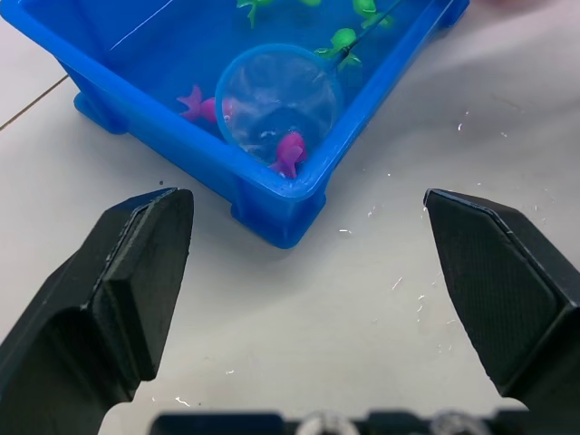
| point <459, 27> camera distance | 0.317 m |
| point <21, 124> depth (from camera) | 0.263 m |
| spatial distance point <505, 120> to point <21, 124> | 0.371 m |
